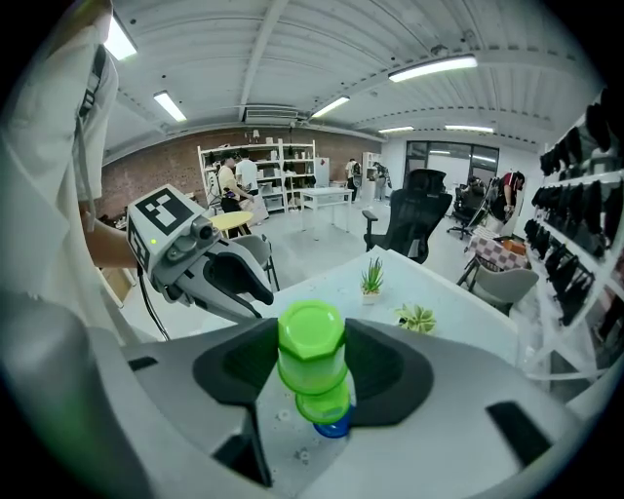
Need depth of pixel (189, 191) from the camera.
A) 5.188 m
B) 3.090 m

B)

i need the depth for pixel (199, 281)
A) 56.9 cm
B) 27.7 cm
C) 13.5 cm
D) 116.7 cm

C)

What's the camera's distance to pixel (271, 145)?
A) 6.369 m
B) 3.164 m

B)

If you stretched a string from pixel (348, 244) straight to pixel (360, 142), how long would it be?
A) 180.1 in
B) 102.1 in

A)

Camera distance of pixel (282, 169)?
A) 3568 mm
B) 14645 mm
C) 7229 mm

A)

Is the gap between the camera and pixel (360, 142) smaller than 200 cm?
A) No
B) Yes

A)

